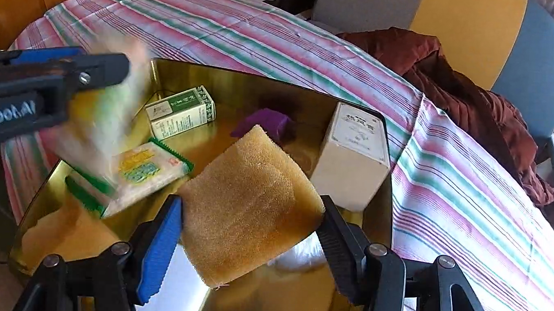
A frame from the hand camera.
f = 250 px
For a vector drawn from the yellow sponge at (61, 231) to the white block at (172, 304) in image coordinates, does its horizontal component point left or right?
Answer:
right
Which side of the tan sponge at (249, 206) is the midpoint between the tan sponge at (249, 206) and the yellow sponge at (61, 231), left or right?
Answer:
left
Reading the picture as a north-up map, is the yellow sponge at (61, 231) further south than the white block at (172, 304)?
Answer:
no
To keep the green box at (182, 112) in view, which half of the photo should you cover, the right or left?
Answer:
right
